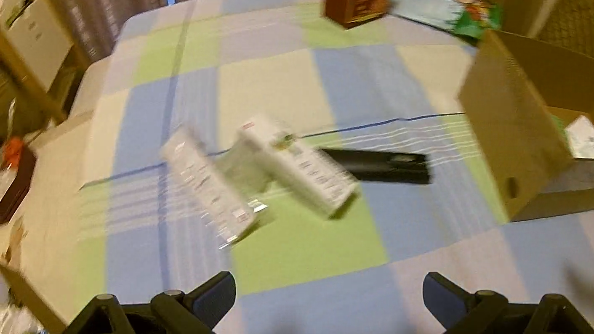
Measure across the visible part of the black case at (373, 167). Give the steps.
Real size ≈ 3.5 cm
Edges: (373, 182), (375, 151)
Apparent size = √((375 − 373)² + (182 − 151)²) = 31 px
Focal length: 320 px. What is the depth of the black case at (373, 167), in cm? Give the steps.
Depth = focal length × real size ÷ apparent size = 320 × 3.5 ÷ 31 = 36.1 cm
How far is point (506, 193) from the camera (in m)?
0.323
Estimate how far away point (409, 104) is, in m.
0.403
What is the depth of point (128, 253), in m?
0.277
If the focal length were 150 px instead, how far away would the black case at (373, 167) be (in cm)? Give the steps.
Depth = focal length × real size ÷ apparent size = 150 × 3.5 ÷ 31 = 16.9 cm
